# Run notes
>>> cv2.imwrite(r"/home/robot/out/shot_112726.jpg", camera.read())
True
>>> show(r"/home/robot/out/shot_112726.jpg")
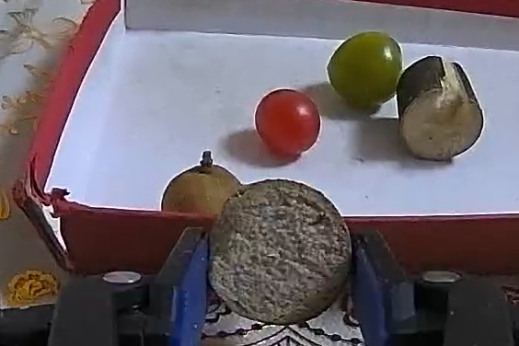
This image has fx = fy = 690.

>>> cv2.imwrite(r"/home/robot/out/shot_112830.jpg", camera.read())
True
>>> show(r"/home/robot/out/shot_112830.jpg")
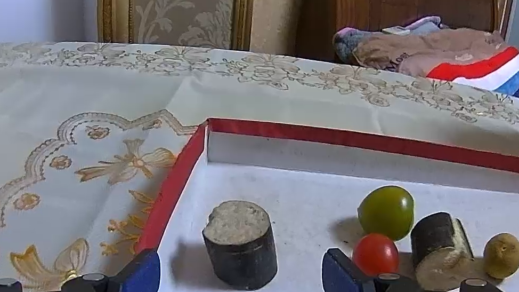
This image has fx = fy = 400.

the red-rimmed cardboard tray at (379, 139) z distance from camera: 11.2 inches
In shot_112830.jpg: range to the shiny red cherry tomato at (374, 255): 7.8 inches
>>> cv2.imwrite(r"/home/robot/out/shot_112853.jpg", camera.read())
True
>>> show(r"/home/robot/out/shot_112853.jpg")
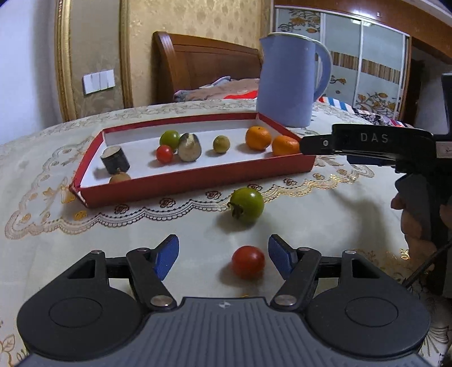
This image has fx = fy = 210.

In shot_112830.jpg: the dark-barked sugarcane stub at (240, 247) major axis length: 1.8 inches
